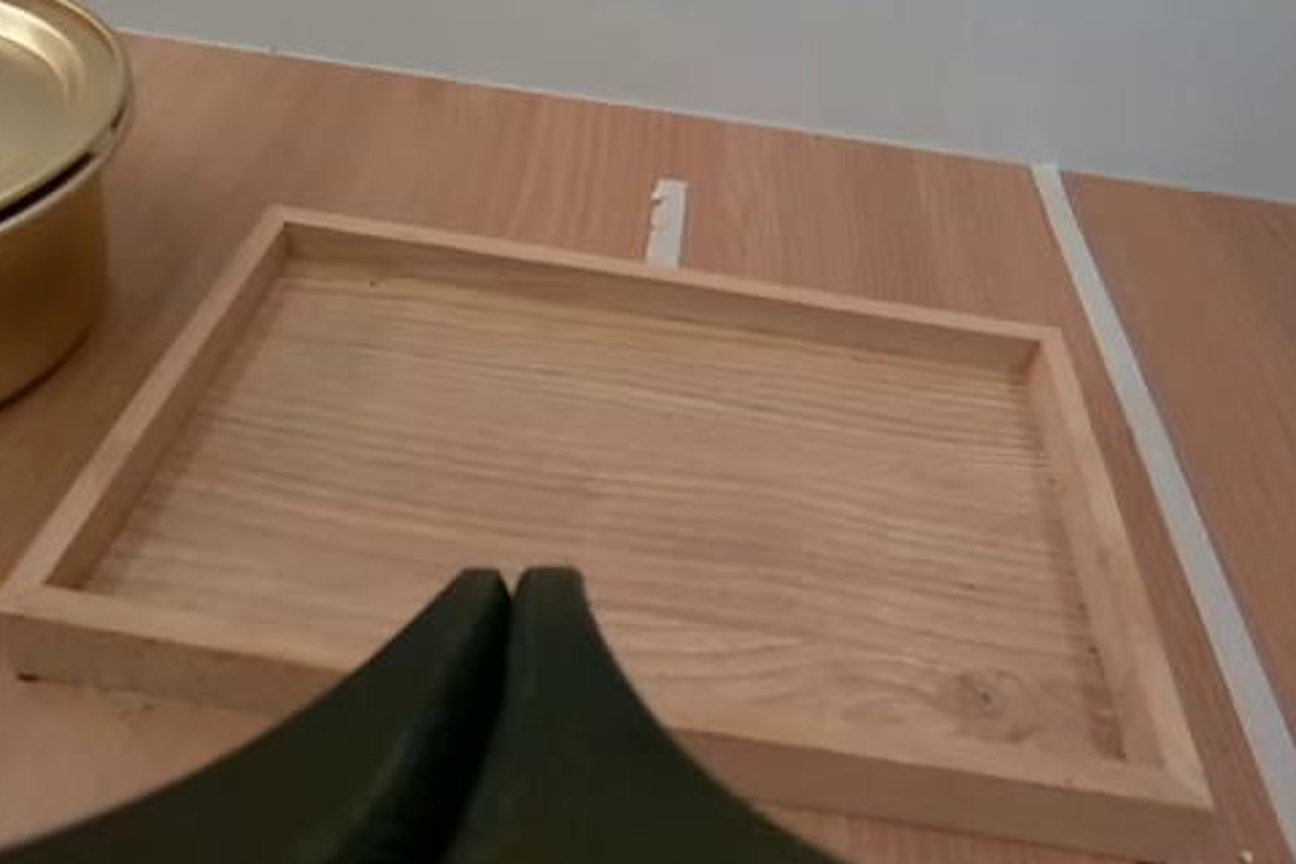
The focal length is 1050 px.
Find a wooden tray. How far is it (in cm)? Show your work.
Pixel: (835, 517)
Edges: (110, 437), (1144, 602)
Size in the image = sqrt((1144 - 110)^2 + (602 - 437)^2) = 1047 px
Physical size: about 25.9 cm
Depth = focal length * physical size / size in the image = 1050 * 25.9 / 1047 = 26.0 cm
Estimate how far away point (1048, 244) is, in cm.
42.0
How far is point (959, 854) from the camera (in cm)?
22.4
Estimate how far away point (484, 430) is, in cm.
29.6
